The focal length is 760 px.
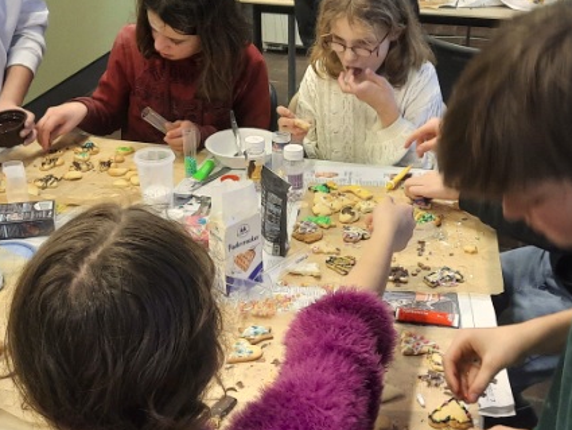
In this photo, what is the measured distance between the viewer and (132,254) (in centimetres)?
87

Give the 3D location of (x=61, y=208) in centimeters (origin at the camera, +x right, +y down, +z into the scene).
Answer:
(-56, -2, 192)

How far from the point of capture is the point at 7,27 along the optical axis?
2.31m

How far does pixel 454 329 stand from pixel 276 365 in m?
0.36

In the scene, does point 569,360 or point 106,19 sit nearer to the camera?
point 569,360

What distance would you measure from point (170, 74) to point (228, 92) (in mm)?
198

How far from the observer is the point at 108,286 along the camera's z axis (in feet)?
2.80

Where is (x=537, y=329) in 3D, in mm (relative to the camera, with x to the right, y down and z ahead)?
(427, 193, 1286)

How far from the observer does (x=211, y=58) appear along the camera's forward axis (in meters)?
2.27

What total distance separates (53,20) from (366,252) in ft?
12.8

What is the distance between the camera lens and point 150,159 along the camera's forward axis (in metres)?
2.01

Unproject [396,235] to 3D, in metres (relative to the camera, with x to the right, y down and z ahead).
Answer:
(0.22, 0.04, 1.51)

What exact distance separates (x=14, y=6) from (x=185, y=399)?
5.81 ft

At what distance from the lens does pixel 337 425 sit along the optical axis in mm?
1022

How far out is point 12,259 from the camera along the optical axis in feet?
5.49

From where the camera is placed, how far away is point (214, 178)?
2.04 m

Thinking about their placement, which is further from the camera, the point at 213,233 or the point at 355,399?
the point at 213,233

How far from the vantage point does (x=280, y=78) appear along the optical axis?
16.9 feet

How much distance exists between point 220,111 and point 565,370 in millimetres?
1520

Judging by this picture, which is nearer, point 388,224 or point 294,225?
point 388,224

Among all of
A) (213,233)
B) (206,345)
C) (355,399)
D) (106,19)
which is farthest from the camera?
(106,19)

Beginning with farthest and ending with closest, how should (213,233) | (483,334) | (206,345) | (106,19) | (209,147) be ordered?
(106,19) > (209,147) > (213,233) > (483,334) > (206,345)

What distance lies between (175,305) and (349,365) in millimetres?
345
